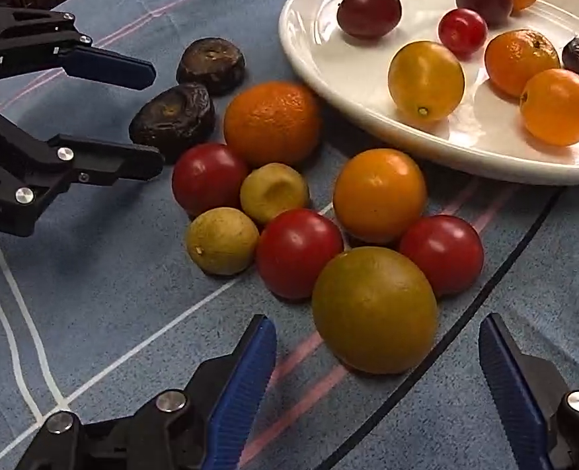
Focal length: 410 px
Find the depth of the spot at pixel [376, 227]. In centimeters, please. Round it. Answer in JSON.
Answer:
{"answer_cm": 14}
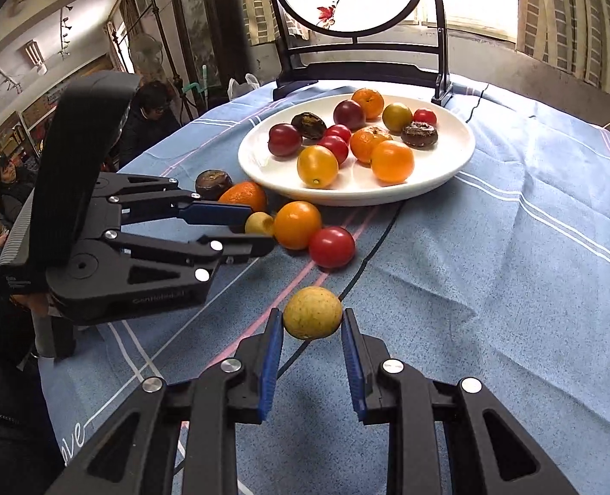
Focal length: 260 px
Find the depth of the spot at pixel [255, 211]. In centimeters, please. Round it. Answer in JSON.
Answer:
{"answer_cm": 21}
